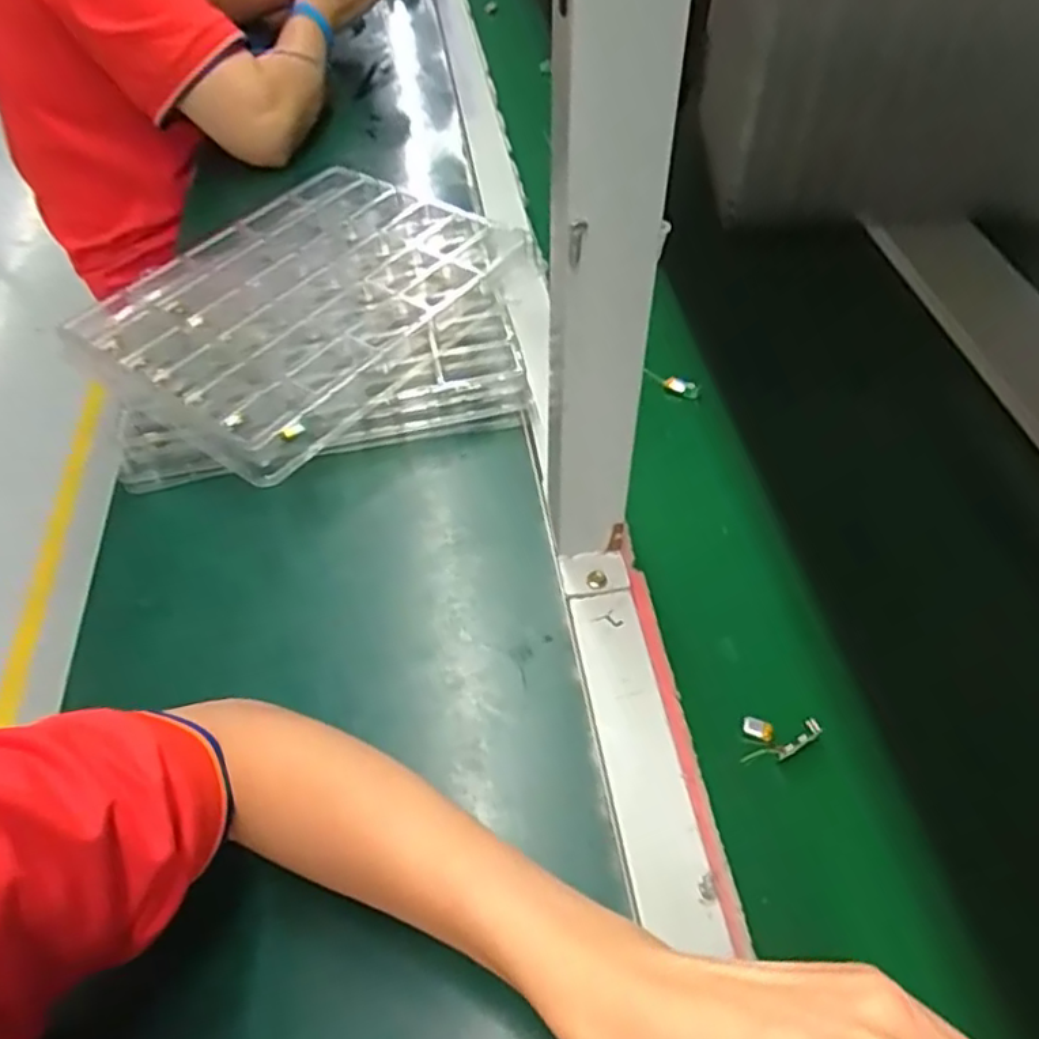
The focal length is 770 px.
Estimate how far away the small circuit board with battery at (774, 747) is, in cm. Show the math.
Opposite edges: (742, 732), (823, 733)
True size ≈ 4.4 cm
Apparent size = sqrt((823 - 742)^2 + (733 - 732)^2) = 81 px
Depth = focal length * true size / apparent size = 770 * 4.4 / 81 = 41.8 cm
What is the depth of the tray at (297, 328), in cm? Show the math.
Opposite edges: (90, 370), (530, 242)
True size ≈ 36.1 cm
Apparent size = sqrt((530 - 90)^2 + (370 - 242)^2) = 458 px
Depth = focal length * true size / apparent size = 770 * 36.1 / 458 = 60.7 cm
